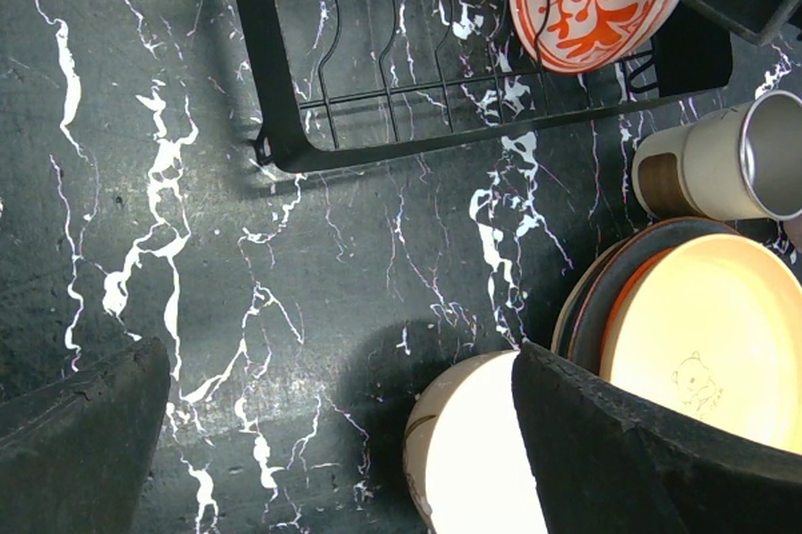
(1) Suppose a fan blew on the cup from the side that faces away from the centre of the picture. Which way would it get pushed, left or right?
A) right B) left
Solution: B)
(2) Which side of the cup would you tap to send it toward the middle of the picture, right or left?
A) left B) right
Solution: B)
